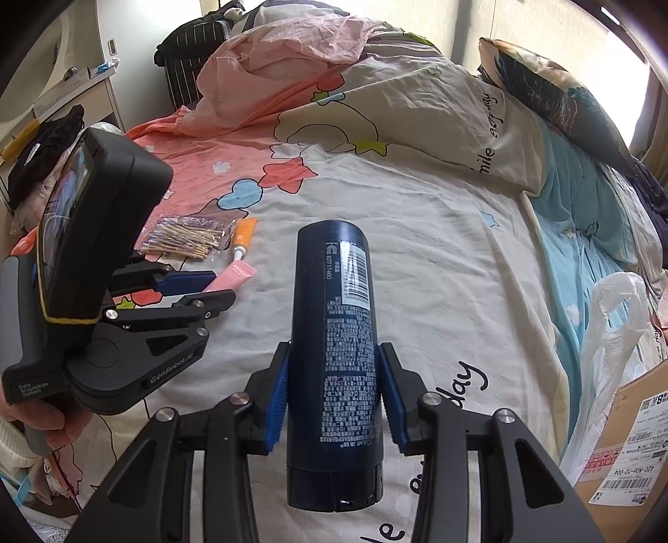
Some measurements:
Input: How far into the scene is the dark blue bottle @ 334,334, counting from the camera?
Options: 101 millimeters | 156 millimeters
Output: 101 millimeters
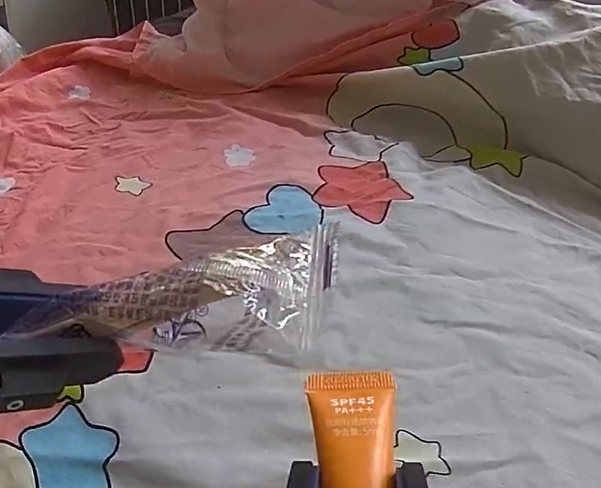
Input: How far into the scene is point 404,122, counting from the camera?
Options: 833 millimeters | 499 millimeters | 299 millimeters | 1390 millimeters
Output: 499 millimeters
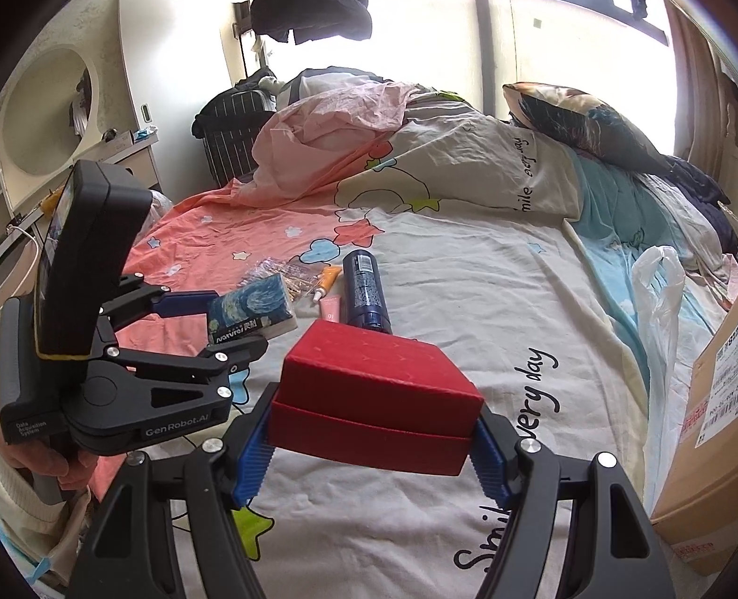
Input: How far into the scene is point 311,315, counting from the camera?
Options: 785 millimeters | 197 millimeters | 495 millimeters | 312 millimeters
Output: 312 millimeters
